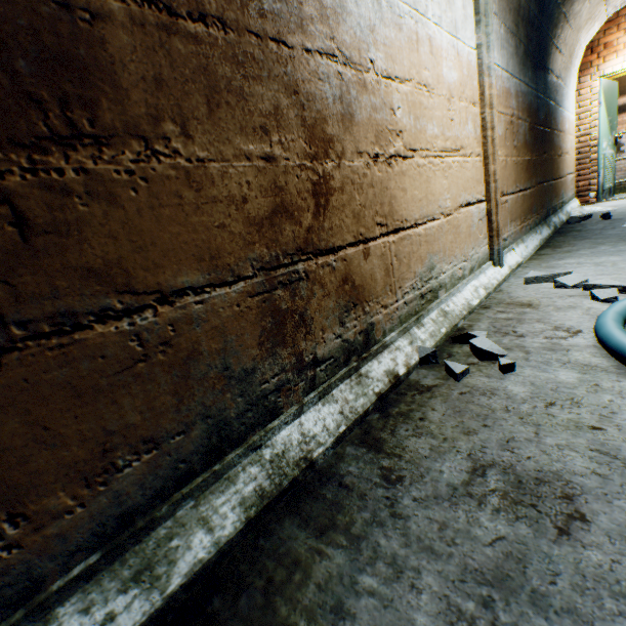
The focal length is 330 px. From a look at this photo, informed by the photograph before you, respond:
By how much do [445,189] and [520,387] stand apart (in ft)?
3.97

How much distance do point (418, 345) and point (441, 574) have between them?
1.00 meters

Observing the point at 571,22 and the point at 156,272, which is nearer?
the point at 156,272

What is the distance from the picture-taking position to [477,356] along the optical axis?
4.84 ft

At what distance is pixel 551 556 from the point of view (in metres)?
0.67

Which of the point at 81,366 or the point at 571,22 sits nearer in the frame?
the point at 81,366

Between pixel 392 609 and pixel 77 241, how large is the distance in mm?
939

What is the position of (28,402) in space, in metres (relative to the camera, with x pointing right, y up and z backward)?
(-0.52, -0.16, -0.60)

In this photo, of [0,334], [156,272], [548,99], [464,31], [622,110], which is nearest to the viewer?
[0,334]

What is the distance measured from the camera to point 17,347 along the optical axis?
0.58 metres

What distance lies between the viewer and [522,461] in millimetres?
905

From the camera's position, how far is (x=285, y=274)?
104cm

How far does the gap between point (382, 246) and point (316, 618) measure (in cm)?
123

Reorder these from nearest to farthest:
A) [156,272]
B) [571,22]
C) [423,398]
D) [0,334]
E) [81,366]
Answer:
1. [0,334]
2. [81,366]
3. [156,272]
4. [423,398]
5. [571,22]

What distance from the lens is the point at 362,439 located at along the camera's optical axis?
1.12 metres

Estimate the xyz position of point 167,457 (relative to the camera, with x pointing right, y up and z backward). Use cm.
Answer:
(-35, -35, -79)

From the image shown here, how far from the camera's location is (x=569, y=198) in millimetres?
5800

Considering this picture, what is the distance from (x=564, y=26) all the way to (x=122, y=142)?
6132mm

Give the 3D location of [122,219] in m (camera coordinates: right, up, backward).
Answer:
(-0.41, 0.20, -0.69)

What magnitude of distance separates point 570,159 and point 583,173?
747 mm

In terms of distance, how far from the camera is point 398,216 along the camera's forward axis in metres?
1.53

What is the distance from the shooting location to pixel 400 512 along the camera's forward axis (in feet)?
2.72
